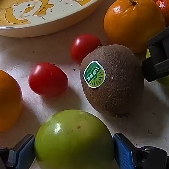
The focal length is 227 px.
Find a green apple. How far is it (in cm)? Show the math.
Pixel: (74, 147)
Endpoints: (35, 154), (113, 143)
Apparent span = sqrt((113 - 35)^2 + (154 - 143)^2) = 79 px
Actual span ≈ 4.6 cm
Distance = focal length * actual span / apparent span = 227 * 4.6 / 79 = 13.2 cm
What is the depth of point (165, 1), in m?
0.22
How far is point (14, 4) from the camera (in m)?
0.30
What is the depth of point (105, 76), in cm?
16.9
